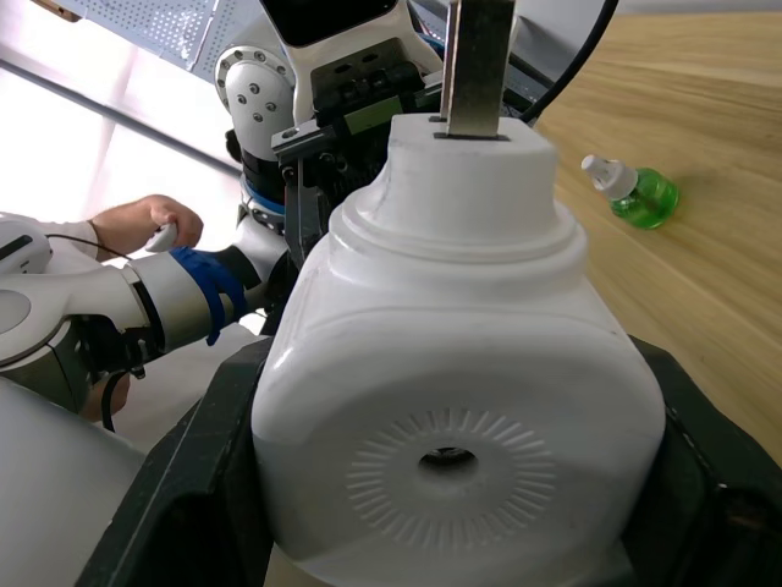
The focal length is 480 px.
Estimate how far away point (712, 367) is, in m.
0.325
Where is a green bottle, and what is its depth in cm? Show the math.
Location: (642, 196)
Opposite edges: (613, 211), (638, 169)
Size in the image = √((638 - 613)² + (211 - 169)²) = 49 px
Real size ≈ 3.8 cm
Depth = focal length × real size / size in the image = 480 × 3.8 / 49 = 37.2 cm
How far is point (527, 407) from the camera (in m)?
0.063
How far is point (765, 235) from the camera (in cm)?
32.5
